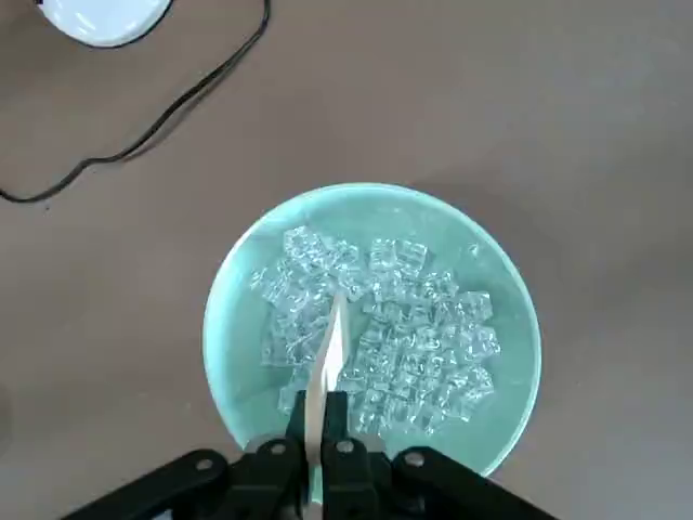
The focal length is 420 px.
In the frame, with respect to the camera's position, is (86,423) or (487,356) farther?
(86,423)

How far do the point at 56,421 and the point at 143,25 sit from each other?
0.371 m

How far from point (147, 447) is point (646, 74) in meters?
0.505

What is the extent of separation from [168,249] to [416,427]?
0.251 metres

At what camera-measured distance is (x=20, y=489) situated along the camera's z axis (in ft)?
1.364

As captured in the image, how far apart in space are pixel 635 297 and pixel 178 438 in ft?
1.295

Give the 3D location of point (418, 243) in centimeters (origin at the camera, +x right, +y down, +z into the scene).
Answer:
(4.3, -1.1, 25.8)

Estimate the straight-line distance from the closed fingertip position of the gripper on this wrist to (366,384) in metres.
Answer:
0.144

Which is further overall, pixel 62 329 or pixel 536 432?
pixel 62 329

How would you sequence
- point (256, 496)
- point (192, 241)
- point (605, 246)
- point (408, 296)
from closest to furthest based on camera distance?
point (256, 496) < point (408, 296) < point (605, 246) < point (192, 241)

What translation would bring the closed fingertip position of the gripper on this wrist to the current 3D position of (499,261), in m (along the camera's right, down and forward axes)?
(0.091, -0.055, 0.072)

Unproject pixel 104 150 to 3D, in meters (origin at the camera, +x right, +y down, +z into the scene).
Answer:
(-0.214, -0.098, 0.366)

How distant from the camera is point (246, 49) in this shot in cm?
33.5

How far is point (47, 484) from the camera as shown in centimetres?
41.0

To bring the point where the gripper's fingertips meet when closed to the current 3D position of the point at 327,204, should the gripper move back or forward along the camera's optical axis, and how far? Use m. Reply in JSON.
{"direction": "forward", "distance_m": 0.090}

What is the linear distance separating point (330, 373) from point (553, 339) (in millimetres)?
225

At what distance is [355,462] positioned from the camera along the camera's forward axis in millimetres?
102

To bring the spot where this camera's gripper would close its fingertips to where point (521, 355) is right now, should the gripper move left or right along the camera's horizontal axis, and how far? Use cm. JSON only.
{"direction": "right", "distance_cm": 10.9}

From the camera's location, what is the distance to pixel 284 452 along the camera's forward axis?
0.352ft

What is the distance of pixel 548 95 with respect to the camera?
0.301 meters

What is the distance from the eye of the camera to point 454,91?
1.024 ft

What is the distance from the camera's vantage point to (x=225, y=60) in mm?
339

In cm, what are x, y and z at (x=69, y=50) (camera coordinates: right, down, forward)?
(-24.1, -18.4, 36.1)

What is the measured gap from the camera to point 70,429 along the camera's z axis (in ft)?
1.308

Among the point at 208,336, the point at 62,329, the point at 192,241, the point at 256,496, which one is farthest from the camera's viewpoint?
the point at 62,329

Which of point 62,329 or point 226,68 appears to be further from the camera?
point 62,329

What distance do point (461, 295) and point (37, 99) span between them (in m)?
0.402
